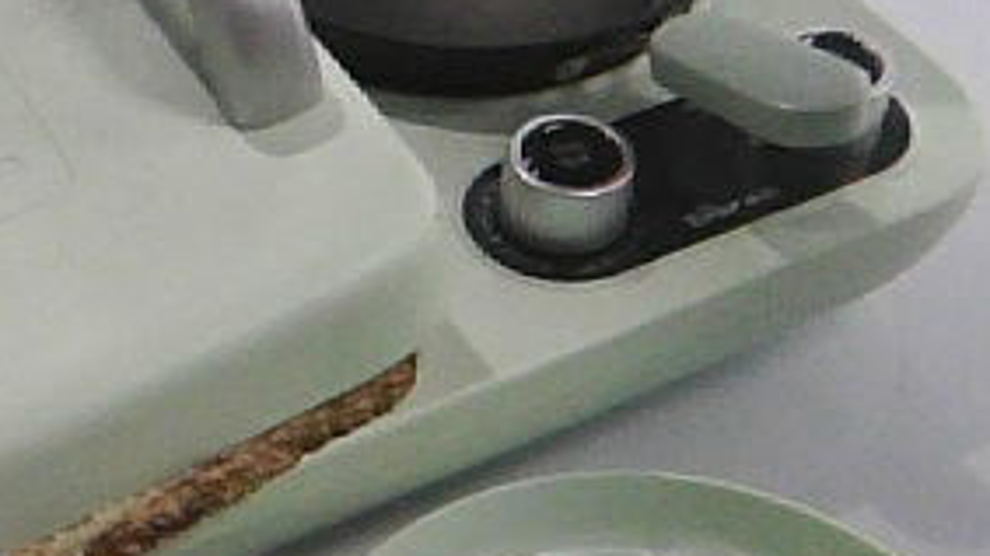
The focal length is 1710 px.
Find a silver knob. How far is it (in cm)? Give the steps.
Location: (564, 176)
Edges: (564, 113), (564, 253)
Apparent span = 253 - 113 = 140 px
Physical span ~ 3.7 cm
Distance from the camera = focal length * physical span / apparent span = 1710 * 3.7 / 140 = 45.2 cm
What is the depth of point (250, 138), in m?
0.381
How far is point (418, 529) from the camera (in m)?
0.426
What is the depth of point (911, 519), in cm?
46.4
